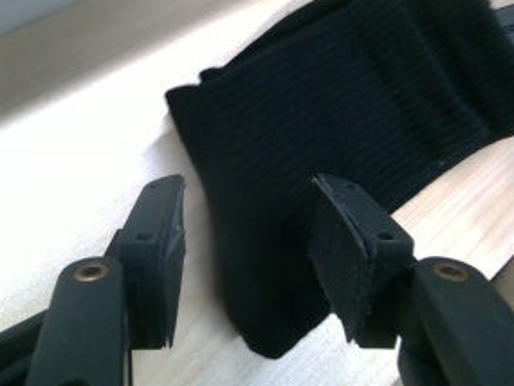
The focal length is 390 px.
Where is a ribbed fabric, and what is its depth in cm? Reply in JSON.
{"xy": [385, 82], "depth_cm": 15.4}
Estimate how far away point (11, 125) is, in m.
0.134
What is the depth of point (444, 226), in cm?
17.6
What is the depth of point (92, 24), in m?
0.148
